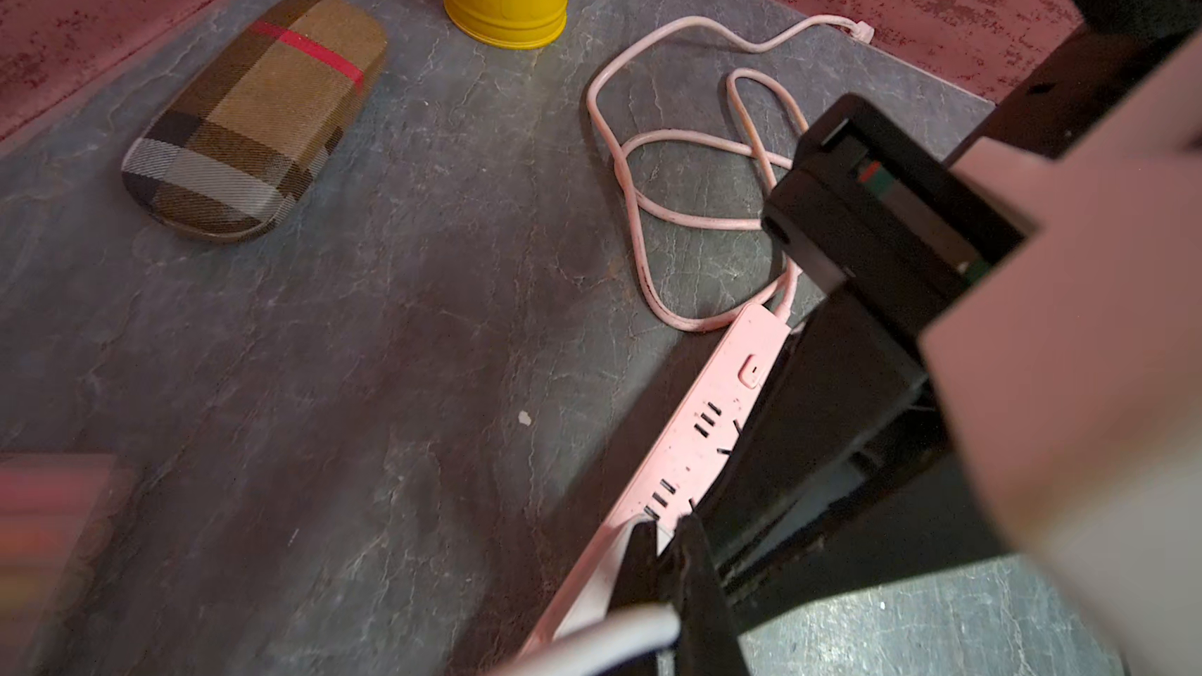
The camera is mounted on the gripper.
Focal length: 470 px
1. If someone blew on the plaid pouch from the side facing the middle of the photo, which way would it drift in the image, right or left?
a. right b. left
b.
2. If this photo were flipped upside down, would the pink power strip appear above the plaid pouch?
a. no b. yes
b.
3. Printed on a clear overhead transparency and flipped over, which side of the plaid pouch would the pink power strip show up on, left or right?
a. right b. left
b.
